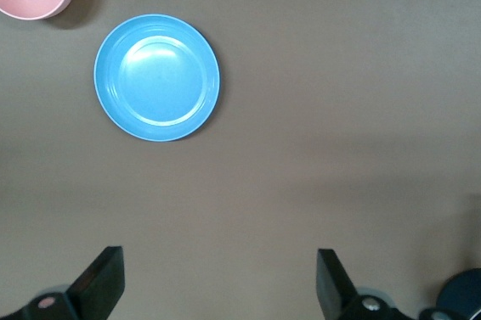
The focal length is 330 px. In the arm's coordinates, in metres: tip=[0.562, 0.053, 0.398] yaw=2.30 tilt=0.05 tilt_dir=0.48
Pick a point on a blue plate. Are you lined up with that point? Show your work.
Blue plate: at (156, 76)
Going straight down, the gripper lands at: (239, 133)
Offset right in the image ≈ -0.132 m
Offset up in the image ≈ 0.095 m
Image right, in the arm's axes = (cos(yaw), sin(yaw)) = (cos(2.30), sin(2.30)) = (-0.666, 0.746)
Image up, in the arm's axes = (-sin(yaw), cos(yaw)) = (-0.746, -0.666)
Move = offset right × image right + offset up × image up = -0.132 × (-0.666, 0.746) + 0.095 × (-0.746, -0.666) = (0.017, -0.162) m
New position = tip + move = (0.562, 0.053) + (0.017, -0.162) = (0.579, -0.109) m
Distance to move = √(0.017² + (-0.162)²) = 0.163 m
Lined up (within 0.02 m)? 0.163 ≥ 0.02, so no
